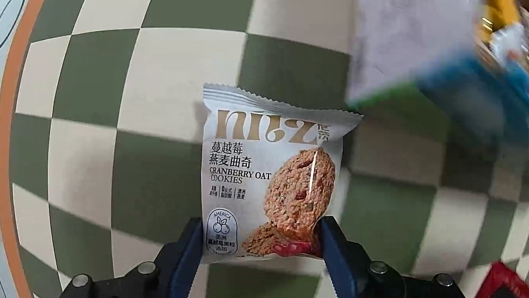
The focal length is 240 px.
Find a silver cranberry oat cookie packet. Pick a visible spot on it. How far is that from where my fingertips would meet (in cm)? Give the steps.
Where the fingertips would meet: at (263, 217), depth ≈ 13.1 cm
Silver cranberry oat cookie packet: at (271, 164), depth ≈ 10.2 cm
Ahead = object depth - fingertip depth = 10.2 - 13.1 = -2.9 cm
Right of the fingertips ≈ 0.3 cm
Down from the fingertips ≈ -3.1 cm
Distance = sqrt(ahead^2 + right^2 + down^2) = sqrt((-2.9)^2 + 0.3^2 + (-3.1)^2) = 4.3 cm
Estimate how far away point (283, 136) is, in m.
0.103
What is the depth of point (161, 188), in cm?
14.3
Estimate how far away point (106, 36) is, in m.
0.136
